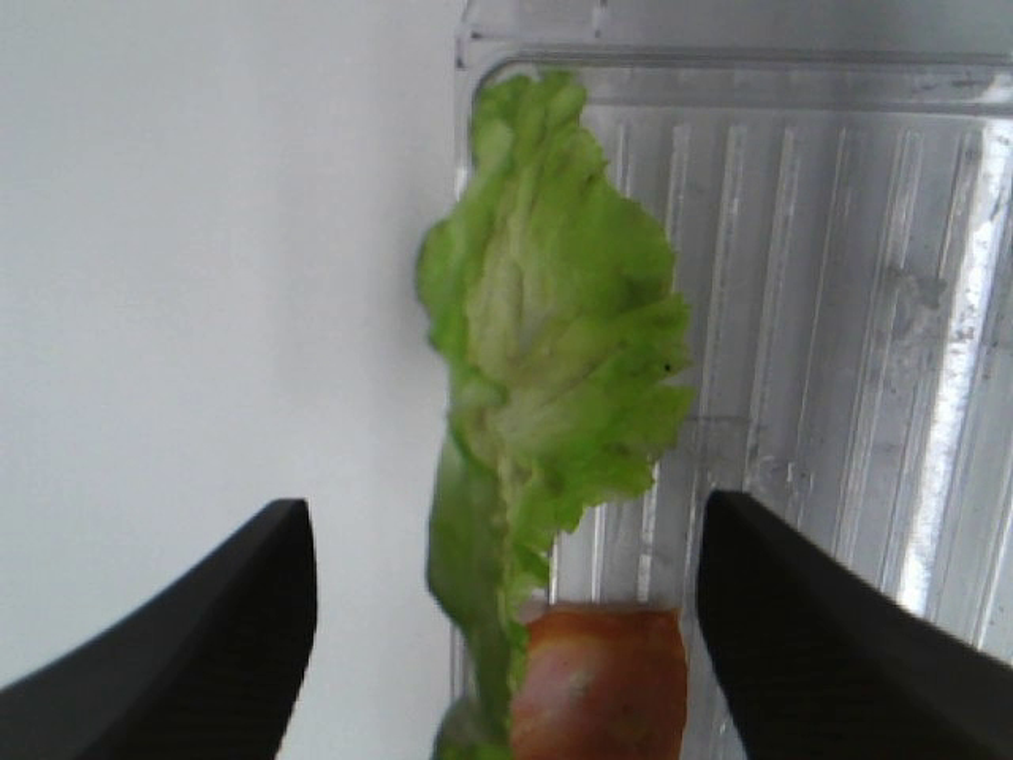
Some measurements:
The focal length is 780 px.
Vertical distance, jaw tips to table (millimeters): 62
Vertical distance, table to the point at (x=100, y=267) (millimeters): 0
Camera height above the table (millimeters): 170
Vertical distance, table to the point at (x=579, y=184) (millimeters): 17
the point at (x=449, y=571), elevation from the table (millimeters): 90
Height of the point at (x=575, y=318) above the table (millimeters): 17
